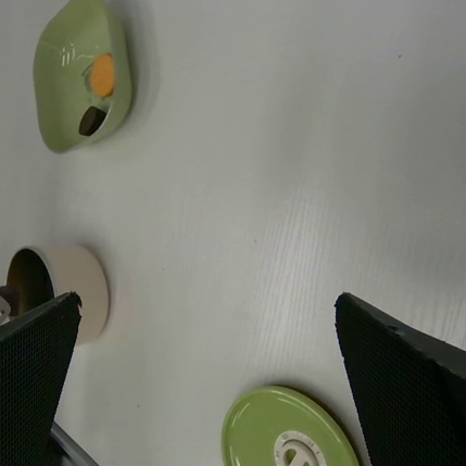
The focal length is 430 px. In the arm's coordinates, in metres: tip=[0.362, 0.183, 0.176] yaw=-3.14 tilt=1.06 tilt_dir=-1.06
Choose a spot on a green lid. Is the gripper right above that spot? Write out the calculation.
Green lid: at (286, 450)
Going straight down, the gripper lands at: (369, 274)
Gap right in the image ≈ -0.056 m
Gap up in the image ≈ -0.130 m
Image right, in the arm's axes = (cos(yaw), sin(yaw)) = (cos(-3.14), sin(-3.14)) = (-1.000, -0.002)
Image up, in the arm's axes = (-sin(yaw), cos(yaw)) = (0.002, -1.000)
Move = gap right × image right + gap up × image up = -0.056 × (-1.000, -0.002) + (-0.130) × (0.002, -1.000) = (0.056, 0.130) m
Target = tip + move = (0.362, 0.183) + (0.056, 0.130) = (0.418, 0.313) m
Length of the move = √(0.056² + 0.130²) = 0.142 m
Lined up (within 0.02 m)? 0.142 ≥ 0.02, so no
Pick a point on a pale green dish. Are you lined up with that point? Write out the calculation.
Pale green dish: at (86, 30)
Going straight down, the gripper lands at: (369, 274)
Gap right in the image ≈ -0.298 m
Gap up in the image ≈ 0.241 m
Image right, in the arm's axes = (cos(yaw), sin(yaw)) = (cos(-3.14), sin(-3.14)) = (-1.000, -0.002)
Image up, in the arm's axes = (-sin(yaw), cos(yaw)) = (0.002, -1.000)
Move = gap right × image right + gap up × image up = -0.298 × (-1.000, -0.002) + 0.241 × (0.002, -1.000) = (0.298, -0.240) m
Target = tip + move = (0.362, 0.183) + (0.298, -0.240) = (0.660, -0.057) m
Length of the move = √(0.298² + (-0.240)²) = 0.383 m
Lined up (within 0.02 m)? 0.383 ≥ 0.02, so no
